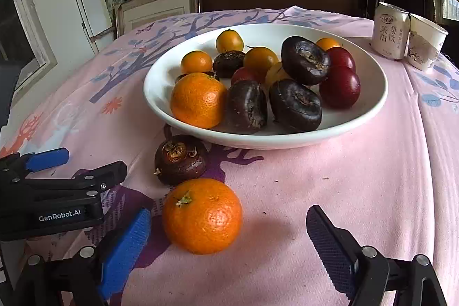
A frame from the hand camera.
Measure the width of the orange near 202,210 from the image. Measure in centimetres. 4.3
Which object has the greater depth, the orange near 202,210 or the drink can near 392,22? drink can
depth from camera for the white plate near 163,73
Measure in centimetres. 22.7
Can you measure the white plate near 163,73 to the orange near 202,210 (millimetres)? 185
